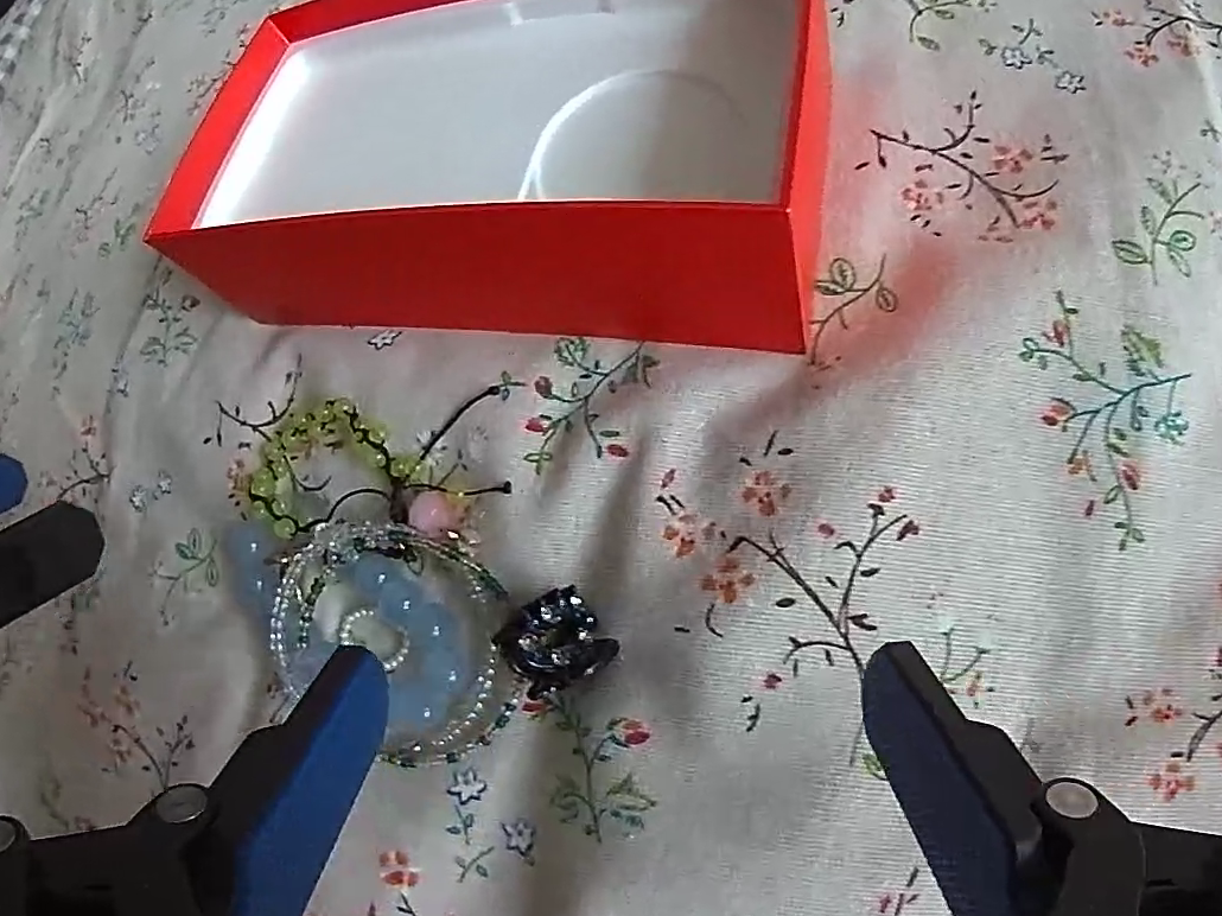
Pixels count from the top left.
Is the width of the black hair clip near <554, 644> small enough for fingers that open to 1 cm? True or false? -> false
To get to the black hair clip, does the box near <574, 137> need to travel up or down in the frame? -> down
